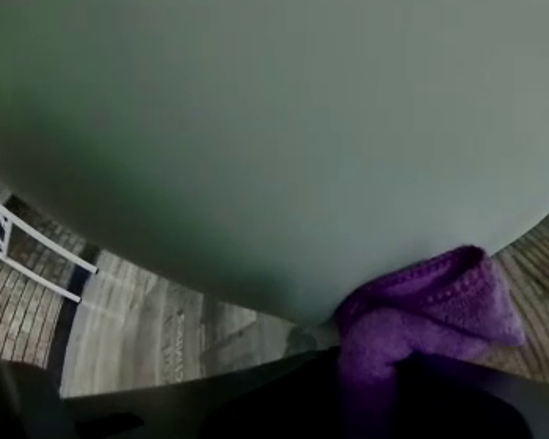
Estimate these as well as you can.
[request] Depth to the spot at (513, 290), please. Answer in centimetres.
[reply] 8.1 centimeters.
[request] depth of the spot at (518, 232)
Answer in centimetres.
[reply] 8.8 centimeters.
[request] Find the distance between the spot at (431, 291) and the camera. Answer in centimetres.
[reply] 8.5 centimeters.
